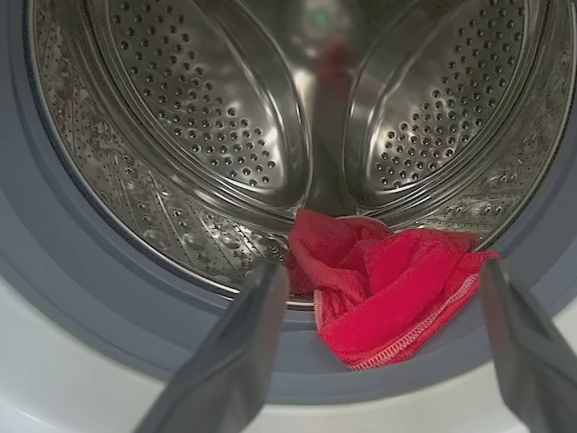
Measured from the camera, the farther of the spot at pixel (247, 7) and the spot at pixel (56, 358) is the spot at pixel (247, 7).
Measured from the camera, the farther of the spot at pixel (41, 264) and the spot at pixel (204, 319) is the spot at pixel (204, 319).
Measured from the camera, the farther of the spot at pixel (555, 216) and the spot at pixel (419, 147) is the spot at pixel (419, 147).
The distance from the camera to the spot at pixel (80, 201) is 32.8 centimetres.
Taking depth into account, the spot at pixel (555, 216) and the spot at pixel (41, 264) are 27.3 centimetres apart.
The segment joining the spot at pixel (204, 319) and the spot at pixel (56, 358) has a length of 8.4 centimetres.
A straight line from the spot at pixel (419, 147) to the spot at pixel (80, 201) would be 40.3 centimetres long.
